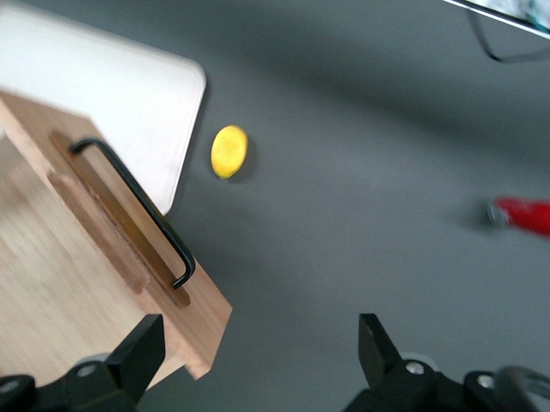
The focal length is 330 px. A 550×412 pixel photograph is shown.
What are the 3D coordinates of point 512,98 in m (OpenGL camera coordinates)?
(0.397, 0.184, -0.557)

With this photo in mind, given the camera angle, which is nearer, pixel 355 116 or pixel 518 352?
pixel 355 116

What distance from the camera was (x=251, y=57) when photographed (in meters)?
0.553

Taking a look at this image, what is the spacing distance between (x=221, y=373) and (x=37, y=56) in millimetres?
646

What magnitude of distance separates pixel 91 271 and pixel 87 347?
0.083m

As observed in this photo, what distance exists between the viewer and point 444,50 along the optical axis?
21.61 inches

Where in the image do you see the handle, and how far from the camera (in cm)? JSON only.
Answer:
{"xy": [143, 199], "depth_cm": 23.8}

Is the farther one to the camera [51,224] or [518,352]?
[518,352]

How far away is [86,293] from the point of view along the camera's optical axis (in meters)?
0.316

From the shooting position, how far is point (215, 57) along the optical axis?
55.2 cm

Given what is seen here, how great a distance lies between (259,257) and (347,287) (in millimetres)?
170

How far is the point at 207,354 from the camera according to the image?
8.43 inches

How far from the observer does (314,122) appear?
0.565 m

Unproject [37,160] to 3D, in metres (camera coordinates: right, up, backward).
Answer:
(-0.145, 0.028, -0.196)

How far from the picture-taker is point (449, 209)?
1.908 feet

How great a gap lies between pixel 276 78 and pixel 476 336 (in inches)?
23.30

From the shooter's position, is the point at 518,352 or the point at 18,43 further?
the point at 518,352

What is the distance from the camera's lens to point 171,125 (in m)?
0.564
